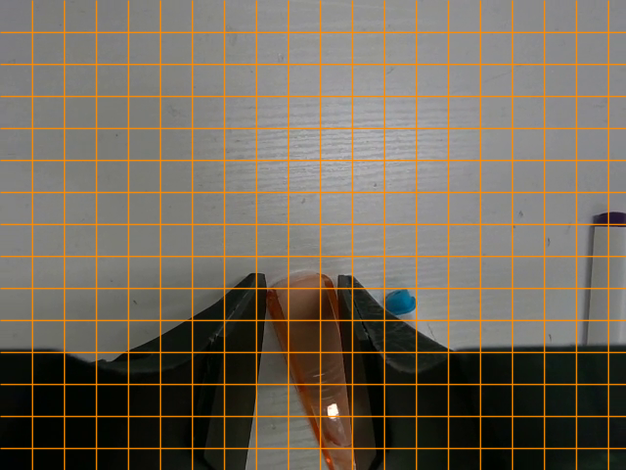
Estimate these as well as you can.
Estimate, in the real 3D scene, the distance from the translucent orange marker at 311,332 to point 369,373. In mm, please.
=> about 90 mm
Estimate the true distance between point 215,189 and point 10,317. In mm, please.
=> about 88 mm
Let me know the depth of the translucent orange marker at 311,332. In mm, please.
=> about 154 mm
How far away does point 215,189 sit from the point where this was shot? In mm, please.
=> about 151 mm
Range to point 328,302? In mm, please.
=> about 155 mm
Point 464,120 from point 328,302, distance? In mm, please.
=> about 100 mm
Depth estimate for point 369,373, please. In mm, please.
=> about 65 mm
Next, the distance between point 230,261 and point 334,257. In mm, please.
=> about 42 mm
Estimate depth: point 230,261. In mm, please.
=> about 153 mm
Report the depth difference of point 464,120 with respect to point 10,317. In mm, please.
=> about 29 mm
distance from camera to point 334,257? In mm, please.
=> about 160 mm
